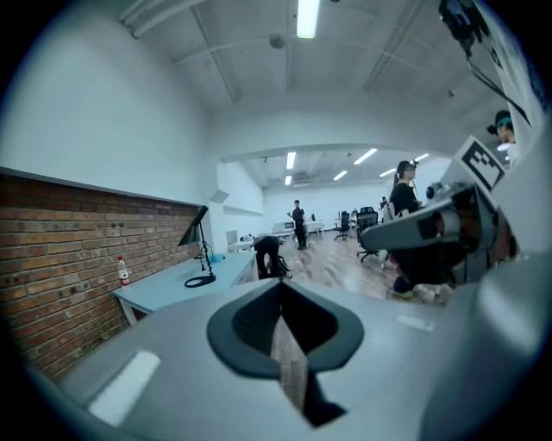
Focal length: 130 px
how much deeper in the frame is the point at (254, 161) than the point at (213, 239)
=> 2.23 metres.
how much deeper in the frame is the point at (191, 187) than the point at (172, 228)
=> 0.24 metres.
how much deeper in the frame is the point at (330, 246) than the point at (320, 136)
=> 2.25 metres.
